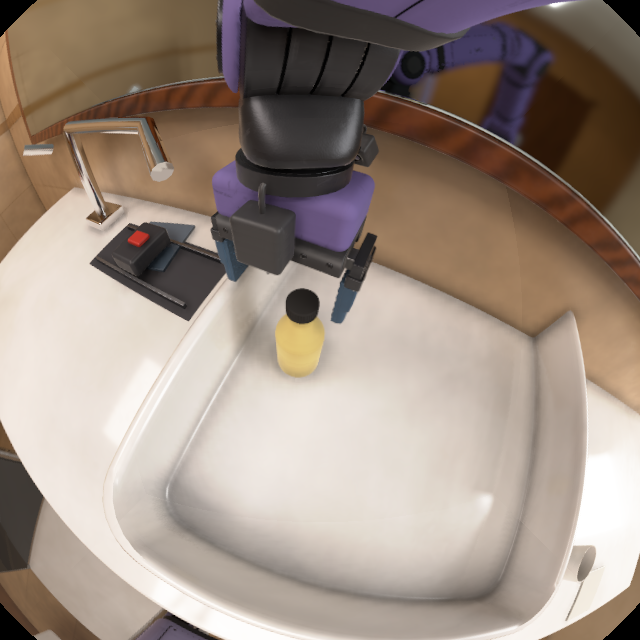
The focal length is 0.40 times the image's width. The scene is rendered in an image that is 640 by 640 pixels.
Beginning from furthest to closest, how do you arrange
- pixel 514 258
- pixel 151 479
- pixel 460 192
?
pixel 514 258
pixel 460 192
pixel 151 479

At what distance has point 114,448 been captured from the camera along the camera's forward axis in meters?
0.246

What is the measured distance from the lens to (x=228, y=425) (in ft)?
0.900

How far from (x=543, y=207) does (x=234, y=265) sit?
1.053ft

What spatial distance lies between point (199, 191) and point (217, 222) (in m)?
0.385

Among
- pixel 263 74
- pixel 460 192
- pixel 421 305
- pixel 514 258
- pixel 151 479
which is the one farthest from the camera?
pixel 421 305

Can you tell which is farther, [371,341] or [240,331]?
[371,341]

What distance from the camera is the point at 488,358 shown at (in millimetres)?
360

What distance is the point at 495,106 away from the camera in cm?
13.3

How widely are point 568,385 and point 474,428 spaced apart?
0.592 feet

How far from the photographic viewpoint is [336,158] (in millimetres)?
106

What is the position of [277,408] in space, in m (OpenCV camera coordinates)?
(-0.051, 0.106, 0.293)

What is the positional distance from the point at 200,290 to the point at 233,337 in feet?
0.517

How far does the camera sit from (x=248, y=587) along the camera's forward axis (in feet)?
0.440

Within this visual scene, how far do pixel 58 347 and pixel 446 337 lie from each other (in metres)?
0.688

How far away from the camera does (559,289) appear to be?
0.954ft

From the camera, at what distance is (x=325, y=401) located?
304 millimetres

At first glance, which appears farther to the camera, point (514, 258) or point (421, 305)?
point (421, 305)

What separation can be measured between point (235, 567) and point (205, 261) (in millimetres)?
458

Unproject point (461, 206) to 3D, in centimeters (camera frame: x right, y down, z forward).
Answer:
(19.0, -15.3, 28.7)

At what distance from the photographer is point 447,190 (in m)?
0.279

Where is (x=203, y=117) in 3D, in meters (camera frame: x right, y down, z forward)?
(-0.191, -0.332, 0.299)

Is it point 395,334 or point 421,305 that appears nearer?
point 395,334
